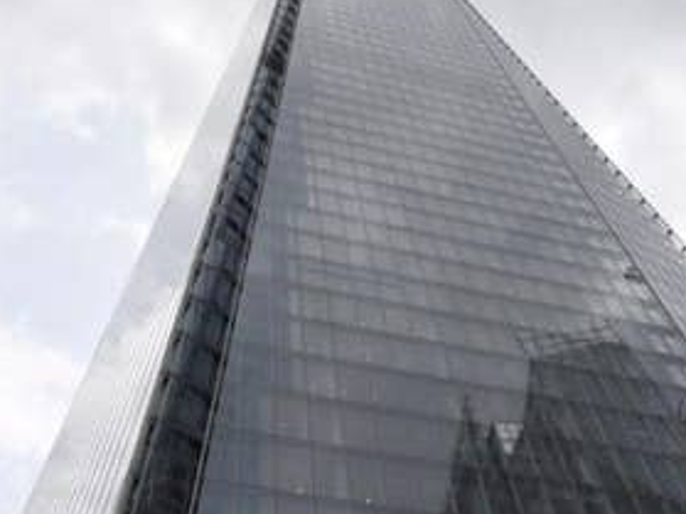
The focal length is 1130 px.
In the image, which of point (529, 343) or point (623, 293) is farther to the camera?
point (623, 293)

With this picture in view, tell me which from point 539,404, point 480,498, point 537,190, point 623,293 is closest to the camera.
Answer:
point 480,498

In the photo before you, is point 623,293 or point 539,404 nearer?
point 539,404

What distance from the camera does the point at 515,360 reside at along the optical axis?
171 feet

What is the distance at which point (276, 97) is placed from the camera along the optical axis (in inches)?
3039

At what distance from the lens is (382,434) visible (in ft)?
144

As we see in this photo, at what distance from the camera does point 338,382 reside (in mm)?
46329

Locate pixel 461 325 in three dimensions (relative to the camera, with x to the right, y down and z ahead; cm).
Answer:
(568, 331, 5379)

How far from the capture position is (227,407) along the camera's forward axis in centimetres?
4315

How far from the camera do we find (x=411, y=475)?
41754 mm

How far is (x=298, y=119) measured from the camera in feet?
239

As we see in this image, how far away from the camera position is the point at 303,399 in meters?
44.6

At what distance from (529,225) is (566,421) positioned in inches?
893

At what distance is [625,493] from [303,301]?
16623 mm

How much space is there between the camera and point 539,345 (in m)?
54.2

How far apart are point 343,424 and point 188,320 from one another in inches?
380

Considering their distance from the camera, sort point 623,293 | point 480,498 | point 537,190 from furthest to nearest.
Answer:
point 537,190
point 623,293
point 480,498

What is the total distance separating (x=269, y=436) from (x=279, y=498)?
11.7 ft

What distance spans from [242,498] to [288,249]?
19.2m

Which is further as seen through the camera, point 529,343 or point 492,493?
point 529,343

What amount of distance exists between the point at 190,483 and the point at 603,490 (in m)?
16.2

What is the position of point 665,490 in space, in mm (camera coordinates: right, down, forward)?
(13346, 9695, 45562)

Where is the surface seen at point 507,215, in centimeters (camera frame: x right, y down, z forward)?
(1021, -258, 6927)
